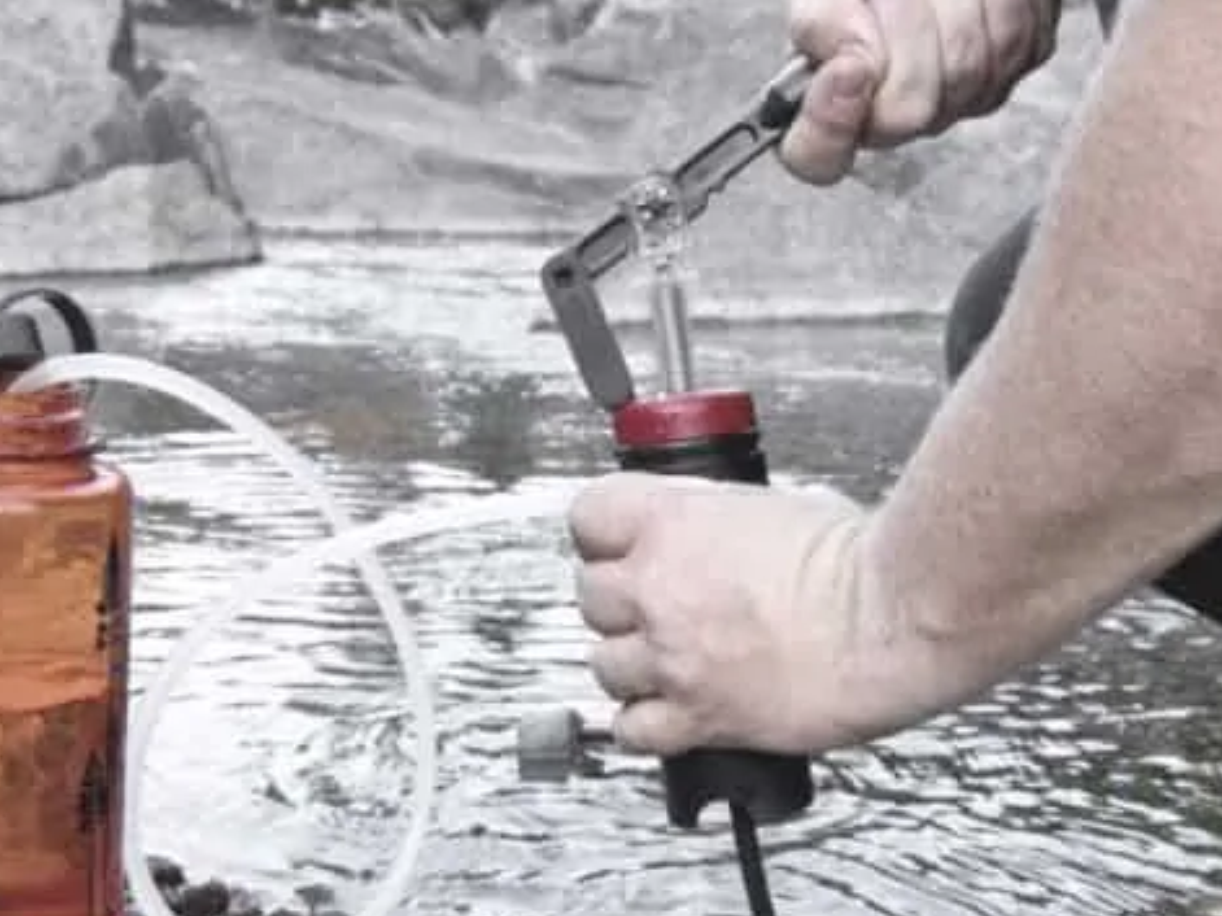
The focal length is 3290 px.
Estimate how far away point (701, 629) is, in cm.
97.2
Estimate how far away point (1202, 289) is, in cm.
84.4
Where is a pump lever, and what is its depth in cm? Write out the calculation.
Position in the image: (621, 234)
Opposite edges: (569, 343), (802, 58)
Span in pixels = √((802 − 569)² + (343 − 58)²) = 368 px
Real span ≈ 12.0 cm
Distance from the camera = focal length × real span / span in pixels = 3290 × 12.0 / 368 = 107.3 cm
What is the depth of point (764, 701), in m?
0.968
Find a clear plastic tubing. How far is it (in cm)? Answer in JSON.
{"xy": [276, 574], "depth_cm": 104.5}
